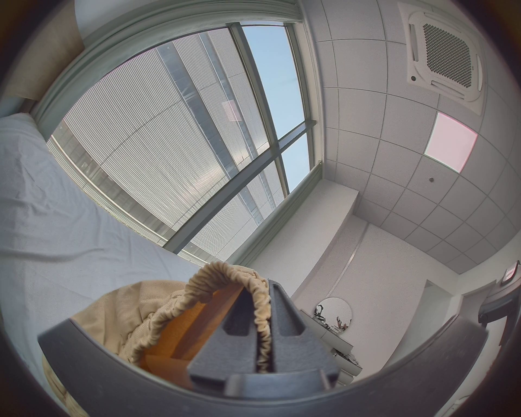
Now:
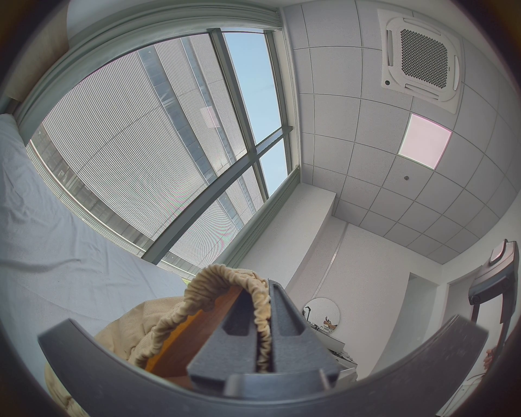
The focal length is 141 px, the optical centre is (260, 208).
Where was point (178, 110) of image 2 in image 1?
[200, 104]
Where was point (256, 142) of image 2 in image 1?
[279, 137]
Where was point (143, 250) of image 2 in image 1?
[165, 239]
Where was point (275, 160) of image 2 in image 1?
[298, 155]
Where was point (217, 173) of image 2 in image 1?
[238, 166]
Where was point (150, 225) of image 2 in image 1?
[171, 215]
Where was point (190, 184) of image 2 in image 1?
[212, 177]
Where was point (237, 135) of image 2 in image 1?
[259, 129]
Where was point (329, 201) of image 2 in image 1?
[351, 199]
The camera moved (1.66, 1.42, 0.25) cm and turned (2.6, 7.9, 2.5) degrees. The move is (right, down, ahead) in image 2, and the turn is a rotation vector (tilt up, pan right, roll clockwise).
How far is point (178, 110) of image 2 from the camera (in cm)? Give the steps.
In image 1: (200, 104)
Lens distortion: too large to triangulate
Depth by eye: about 89.5 cm
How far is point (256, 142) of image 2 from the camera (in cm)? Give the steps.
In image 1: (279, 137)
Lens distortion: too large to triangulate
Depth by eye: about 181.6 cm
